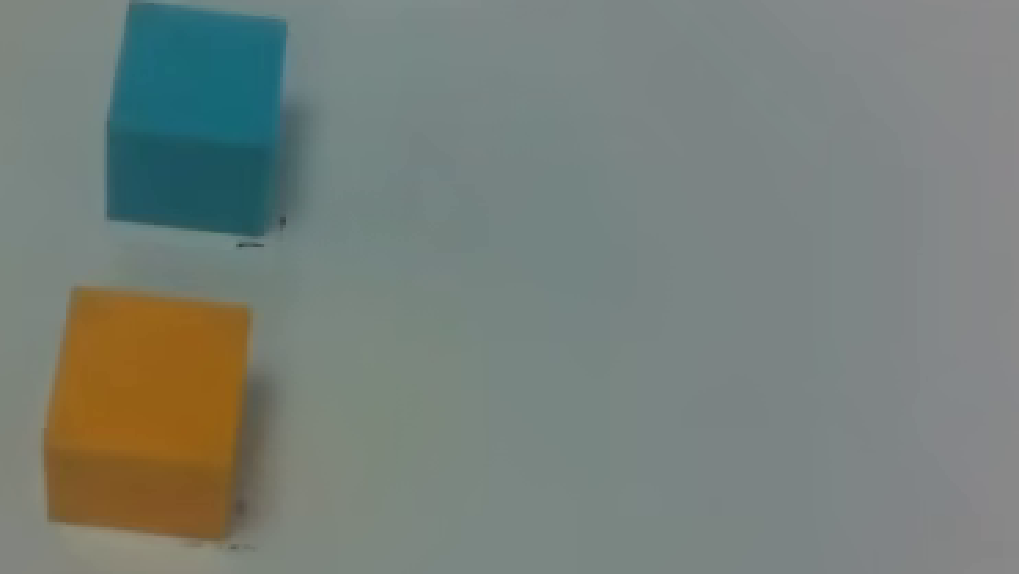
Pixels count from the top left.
> Pulling the orange block located at (155, 366) toward the side edge of the photo it's farthest from: left or right?
right
> Is a small leftward camera yaw a good way to centre the teal-blue cube located at (196, 78)?
yes
> If the photo is revealed on screen with an upward wipe, which of the teal-blue cube located at (196, 78) or the orange block located at (155, 366) shows up first?
the orange block
